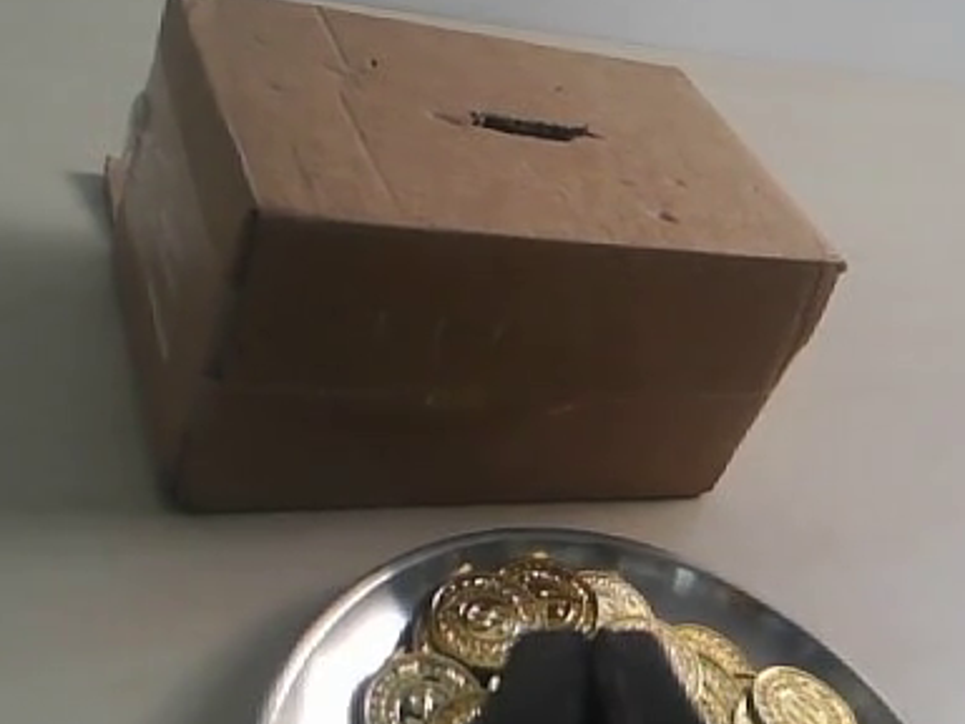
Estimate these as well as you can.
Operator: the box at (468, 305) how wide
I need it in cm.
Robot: About 23.2 centimetres.
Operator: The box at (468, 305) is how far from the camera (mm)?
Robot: About 345 millimetres.
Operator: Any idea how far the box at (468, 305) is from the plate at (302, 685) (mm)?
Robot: About 110 millimetres.
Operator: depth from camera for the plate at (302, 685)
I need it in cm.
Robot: About 31.2 centimetres.
